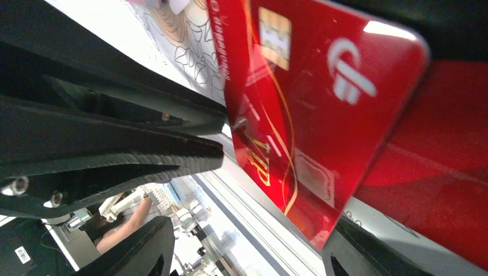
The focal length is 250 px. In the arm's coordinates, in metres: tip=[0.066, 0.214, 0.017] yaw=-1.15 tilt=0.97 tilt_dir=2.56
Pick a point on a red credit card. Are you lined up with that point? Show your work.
Red credit card: at (322, 65)
Spot straight below the gripper: (278, 204)
Gap right in the image ~ 0.005 m
Gap up in the image ~ 0.069 m
Image right, in the arm's axes = (cos(yaw), sin(yaw)) = (cos(-1.15), sin(-1.15)) = (0.408, -0.913)
Image up, in the arm's axes = (-sin(yaw), cos(yaw)) = (0.913, 0.408)
Move = gap right * image right + gap up * image up = 0.005 * (0.408, -0.913) + 0.069 * (0.913, 0.408) = (0.065, 0.024) m
Target = tip + move = (0.066, 0.214) + (0.065, 0.024) = (0.131, 0.238) m
Length of the move = sqrt(0.065**2 + 0.024**2) = 0.069 m
Lined up (within 0.02 m)? 0.069 >= 0.02, so no
